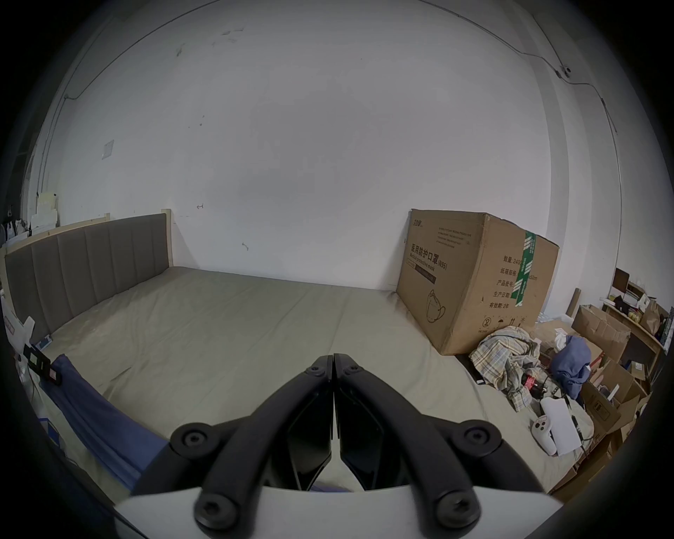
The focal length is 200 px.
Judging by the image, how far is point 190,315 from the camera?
600mm

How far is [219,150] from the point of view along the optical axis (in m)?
0.885

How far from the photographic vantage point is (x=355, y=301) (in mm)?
956

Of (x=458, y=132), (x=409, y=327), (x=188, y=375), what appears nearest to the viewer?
(x=188, y=375)

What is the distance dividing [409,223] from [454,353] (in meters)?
0.712

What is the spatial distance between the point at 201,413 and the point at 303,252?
2.939ft

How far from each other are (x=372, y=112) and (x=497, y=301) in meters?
1.073

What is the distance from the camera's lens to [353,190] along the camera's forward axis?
3.229ft

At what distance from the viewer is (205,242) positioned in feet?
3.411

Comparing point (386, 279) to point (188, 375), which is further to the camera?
point (386, 279)

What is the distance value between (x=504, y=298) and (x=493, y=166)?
36.95 inches

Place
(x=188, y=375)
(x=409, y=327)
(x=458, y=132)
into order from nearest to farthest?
(x=188, y=375)
(x=409, y=327)
(x=458, y=132)

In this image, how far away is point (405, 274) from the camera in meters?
1.050

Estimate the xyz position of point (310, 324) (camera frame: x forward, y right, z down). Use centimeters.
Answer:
(70.5, -9.8, 19.9)

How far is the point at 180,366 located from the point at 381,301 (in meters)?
0.887

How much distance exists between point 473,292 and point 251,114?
1.342 meters

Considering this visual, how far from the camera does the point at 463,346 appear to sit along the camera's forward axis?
0.589 metres

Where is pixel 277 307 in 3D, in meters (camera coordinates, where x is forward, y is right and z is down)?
(0.787, -0.246, 0.156)

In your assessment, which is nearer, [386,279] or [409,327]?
[409,327]

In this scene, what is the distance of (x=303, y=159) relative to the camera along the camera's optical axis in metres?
0.930

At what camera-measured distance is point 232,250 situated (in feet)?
3.481

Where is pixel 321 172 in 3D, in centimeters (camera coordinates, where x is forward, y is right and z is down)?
(95.5, -8.3, -50.3)

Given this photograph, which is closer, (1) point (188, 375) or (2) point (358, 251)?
(1) point (188, 375)
